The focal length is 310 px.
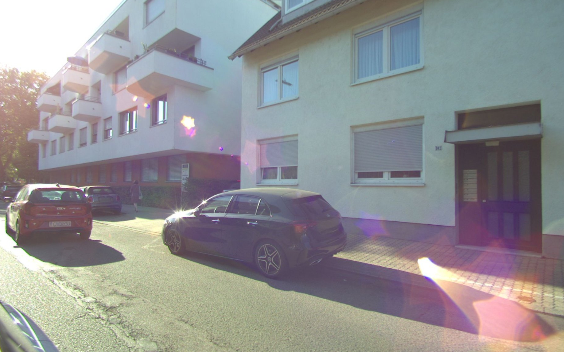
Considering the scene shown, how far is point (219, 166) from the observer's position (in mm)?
17920

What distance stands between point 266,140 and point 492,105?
21.6ft

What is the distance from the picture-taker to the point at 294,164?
397 inches

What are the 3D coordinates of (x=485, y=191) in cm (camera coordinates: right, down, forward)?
(442, 33, 682)

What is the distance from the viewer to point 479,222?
6.86 m

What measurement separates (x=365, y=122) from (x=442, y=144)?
2.00 m

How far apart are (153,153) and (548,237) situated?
634 inches

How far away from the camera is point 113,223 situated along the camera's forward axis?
14.1 metres

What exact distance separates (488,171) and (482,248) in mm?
1634

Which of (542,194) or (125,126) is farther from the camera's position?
(125,126)

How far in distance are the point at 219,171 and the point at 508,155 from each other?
14136 millimetres

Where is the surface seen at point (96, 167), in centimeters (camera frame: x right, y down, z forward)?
(-1475, -66, 2389)

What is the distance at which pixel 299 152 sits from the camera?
9.83m

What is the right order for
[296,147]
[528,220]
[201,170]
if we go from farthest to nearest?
1. [201,170]
2. [296,147]
3. [528,220]

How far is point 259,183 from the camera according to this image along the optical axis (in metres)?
11.2

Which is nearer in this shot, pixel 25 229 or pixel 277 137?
pixel 25 229

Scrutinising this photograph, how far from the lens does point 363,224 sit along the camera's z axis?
827 centimetres

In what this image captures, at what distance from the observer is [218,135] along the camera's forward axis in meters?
17.1

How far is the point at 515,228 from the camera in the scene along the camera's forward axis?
255 inches

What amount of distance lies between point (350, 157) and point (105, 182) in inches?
936

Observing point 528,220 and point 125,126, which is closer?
point 528,220

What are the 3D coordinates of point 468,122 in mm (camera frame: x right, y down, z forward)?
(4180, -1178, 7030)

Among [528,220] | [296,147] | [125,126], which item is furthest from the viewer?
[125,126]
